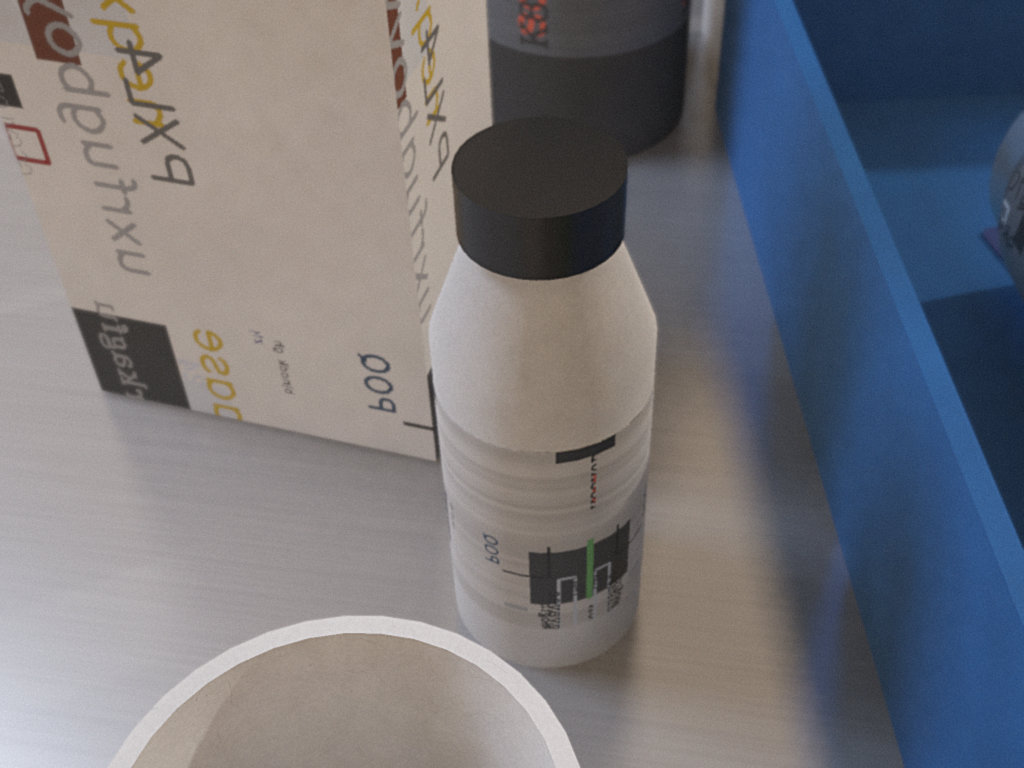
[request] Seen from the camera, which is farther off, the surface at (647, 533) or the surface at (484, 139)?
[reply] the surface at (647, 533)
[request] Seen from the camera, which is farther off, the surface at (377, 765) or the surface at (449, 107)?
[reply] the surface at (449, 107)
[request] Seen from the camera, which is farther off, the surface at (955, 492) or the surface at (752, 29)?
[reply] the surface at (752, 29)
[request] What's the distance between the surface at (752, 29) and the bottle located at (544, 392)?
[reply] 0.197 meters
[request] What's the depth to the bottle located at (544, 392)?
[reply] 0.220 meters
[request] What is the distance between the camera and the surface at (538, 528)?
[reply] 0.244 meters
